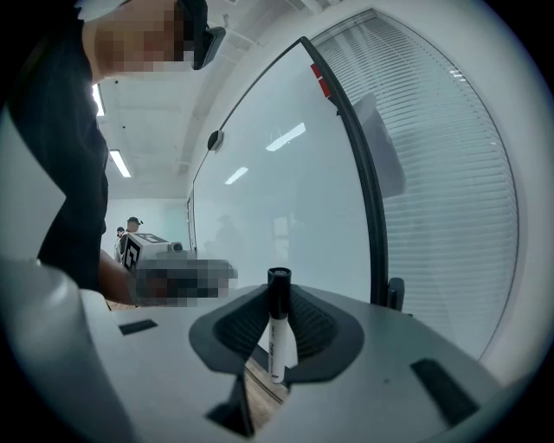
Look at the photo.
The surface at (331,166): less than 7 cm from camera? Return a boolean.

False

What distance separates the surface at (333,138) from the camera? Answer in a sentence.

Looking through the camera, the surface at (333,138) is about 17.3 cm away.

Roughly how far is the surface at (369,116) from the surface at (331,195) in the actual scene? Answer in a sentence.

The 3D distance between the surface at (369,116) and the surface at (331,195) comes to 13.0 cm.

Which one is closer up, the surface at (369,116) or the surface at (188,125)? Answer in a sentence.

Measured from the camera, the closer of the surface at (369,116) and the surface at (188,125) is the surface at (369,116).

